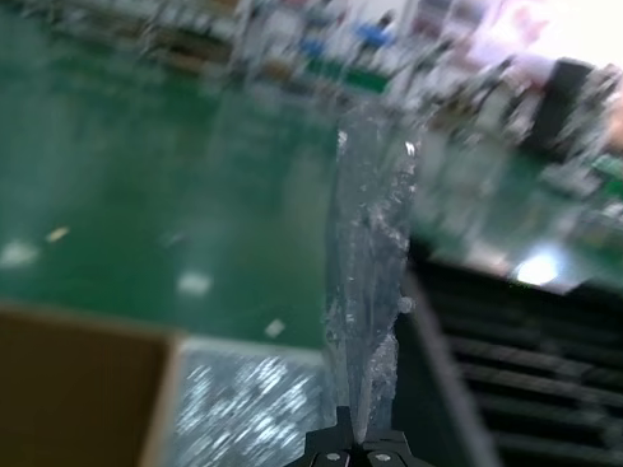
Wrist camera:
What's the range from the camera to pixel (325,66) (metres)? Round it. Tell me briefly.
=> The camera is separated from pixel (325,66) by 6.7 metres.
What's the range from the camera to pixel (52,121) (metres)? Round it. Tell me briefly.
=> The camera is separated from pixel (52,121) by 3.3 metres.
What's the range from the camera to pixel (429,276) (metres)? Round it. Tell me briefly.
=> The camera is separated from pixel (429,276) by 0.6 metres.
